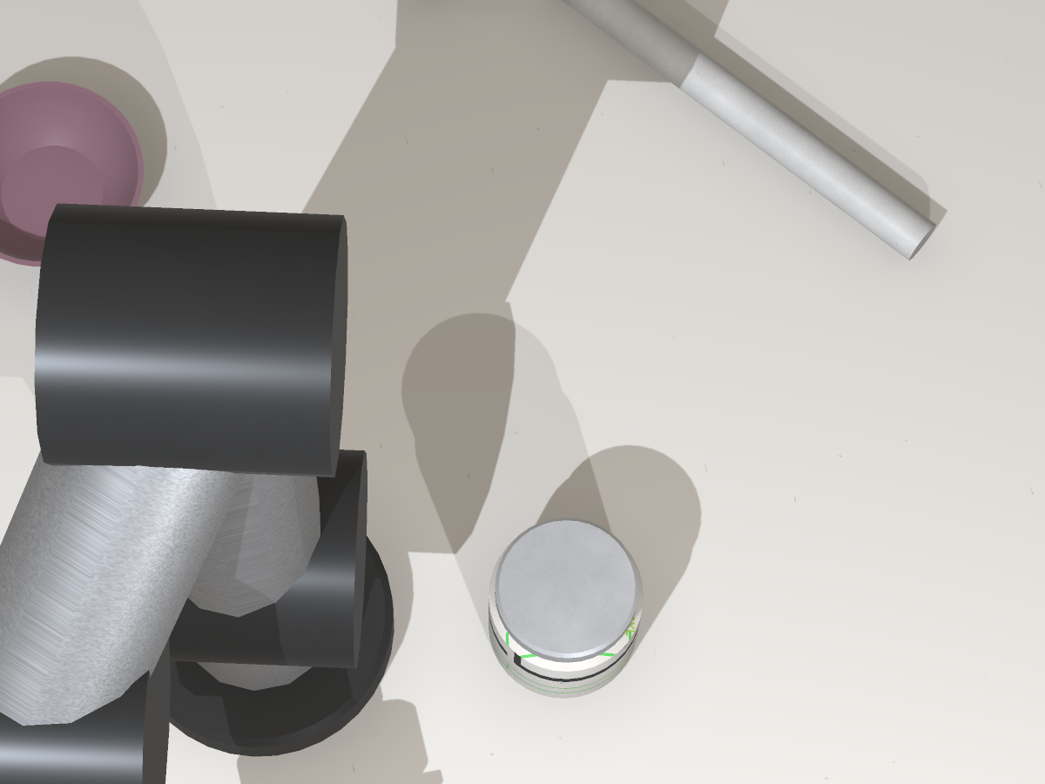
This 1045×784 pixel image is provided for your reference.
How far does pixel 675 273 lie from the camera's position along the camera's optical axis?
187.2 centimetres

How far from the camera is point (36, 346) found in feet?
4.375

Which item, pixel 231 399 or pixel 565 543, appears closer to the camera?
pixel 231 399

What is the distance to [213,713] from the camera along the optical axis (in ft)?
5.784

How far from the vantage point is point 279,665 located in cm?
172.2

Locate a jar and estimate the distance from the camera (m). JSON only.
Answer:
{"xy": [564, 607], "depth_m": 1.719}

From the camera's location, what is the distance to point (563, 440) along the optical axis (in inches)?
72.58

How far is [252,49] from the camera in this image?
1907 millimetres

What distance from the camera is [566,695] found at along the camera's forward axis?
1.790m

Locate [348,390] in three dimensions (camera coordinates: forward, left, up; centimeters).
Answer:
(185.0, 9.6, 0.1)

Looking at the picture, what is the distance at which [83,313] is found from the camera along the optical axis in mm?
1333

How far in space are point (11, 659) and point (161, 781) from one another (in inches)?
4.92

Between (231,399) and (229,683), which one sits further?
(229,683)

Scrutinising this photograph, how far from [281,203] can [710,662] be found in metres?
0.351

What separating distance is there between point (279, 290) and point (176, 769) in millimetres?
520

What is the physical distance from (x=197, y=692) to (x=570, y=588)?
20.8 centimetres

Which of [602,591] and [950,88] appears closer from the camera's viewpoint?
[602,591]

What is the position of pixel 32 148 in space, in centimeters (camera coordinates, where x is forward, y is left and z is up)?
(188.3, 27.4, 13.6)
